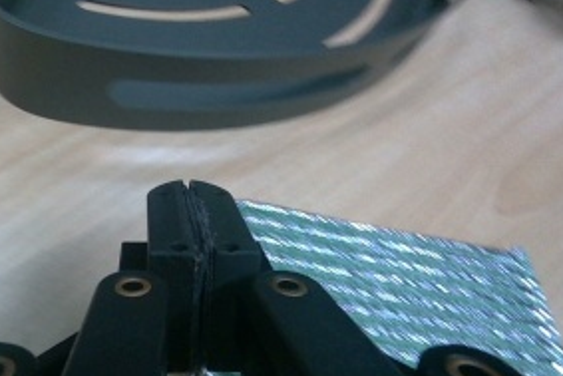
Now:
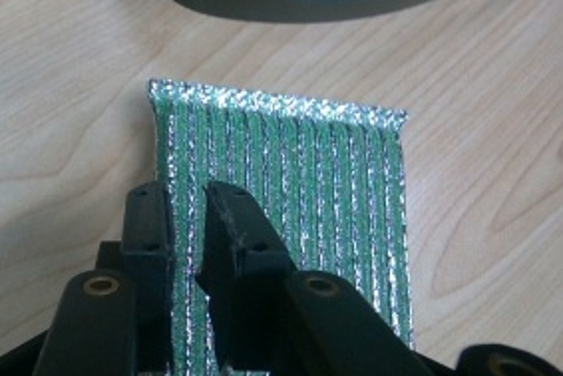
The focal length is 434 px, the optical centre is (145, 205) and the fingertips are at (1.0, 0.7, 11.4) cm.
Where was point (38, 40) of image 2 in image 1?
out of view
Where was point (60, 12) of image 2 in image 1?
out of view
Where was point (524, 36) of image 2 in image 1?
[378, 161]
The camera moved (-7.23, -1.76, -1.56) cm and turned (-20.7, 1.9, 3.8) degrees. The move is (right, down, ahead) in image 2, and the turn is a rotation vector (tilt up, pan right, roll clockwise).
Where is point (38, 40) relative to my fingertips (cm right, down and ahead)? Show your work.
Same point in image 1: out of view, so can't triangulate
Estimated depth ≈ 14.7 cm
Right of the camera = (x - centre x) * depth / focal length = (38 - 145) * 14.7 / 434 = -3.6 cm
Down from the camera = (y - centre y) * depth / focal length = (40 - 205) * 14.7 / 434 = -5.6 cm
Offset = (right, down, depth) - fingertips = (-3.6, -5.6, 14.7) - (1.0, 0.7, 11.4) = (-4.6, -6.3, 3.3) cm
Would closing now pinch that exact spot? no
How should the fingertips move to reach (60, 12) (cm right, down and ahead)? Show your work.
Same point in image 1: out of view, so can't triangulate
Estimated depth ≈ 14.9 cm
Right of the camera = (x - centre x) * depth / focal length = (60 - 145) * 14.9 / 434 = -2.9 cm
Down from the camera = (y - centre y) * depth / focal length = (12 - 205) * 14.9 / 434 = -6.6 cm
Offset = (right, down, depth) - fingertips = (-2.9, -6.6, 14.9) - (1.0, 0.7, 11.4) = (-3.9, -7.3, 3.5) cm
Would closing now pinch that exact spot? no
